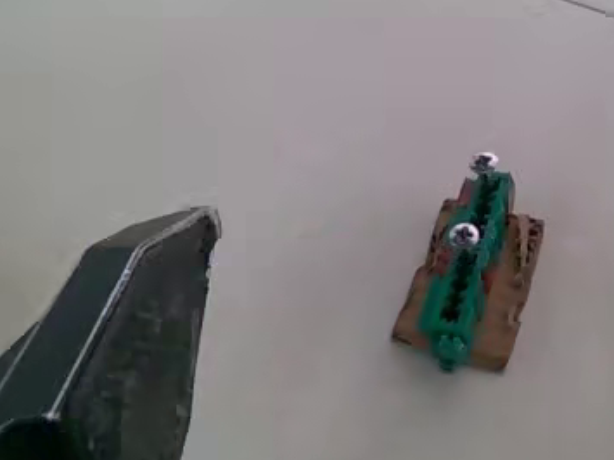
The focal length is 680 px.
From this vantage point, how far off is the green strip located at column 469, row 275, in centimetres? The depth is 14.9 cm.
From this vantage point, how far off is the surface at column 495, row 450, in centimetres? The depth is 13.9 cm.
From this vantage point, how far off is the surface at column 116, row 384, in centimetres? The depth is 6.9 cm.
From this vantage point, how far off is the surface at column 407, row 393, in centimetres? The depth is 15.3 cm.
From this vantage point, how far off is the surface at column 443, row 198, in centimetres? The depth is 17.7 cm.
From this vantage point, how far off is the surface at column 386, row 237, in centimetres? The depth is 17.5 cm.
